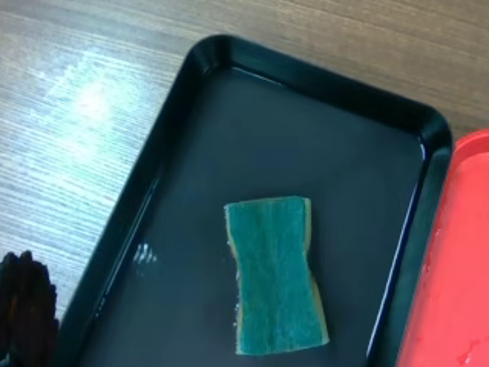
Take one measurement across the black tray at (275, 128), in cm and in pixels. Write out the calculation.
Real span ≈ 19.5 cm
Edges: (117, 203), (414, 283)
Span in pixels = √((414 − 117)² + (283 − 203)²) = 308 px
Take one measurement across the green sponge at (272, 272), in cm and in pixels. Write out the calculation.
Real span ≈ 8.8 cm
Edges: (263, 201), (283, 350)
Span in pixels = √((283 − 263)² + (350 − 201)²) = 150 px
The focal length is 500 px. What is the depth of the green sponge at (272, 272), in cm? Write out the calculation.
Depth = focal length × real span / span in pixels = 500 × 8.8 / 150 = 29.3 cm
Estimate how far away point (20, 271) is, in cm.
8.8
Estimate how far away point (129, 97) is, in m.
0.362
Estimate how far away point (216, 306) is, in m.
0.319
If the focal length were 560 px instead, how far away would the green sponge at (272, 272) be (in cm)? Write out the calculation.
Depth = focal length × real span / span in pixels = 560 × 8.8 / 150 = 32.9 cm
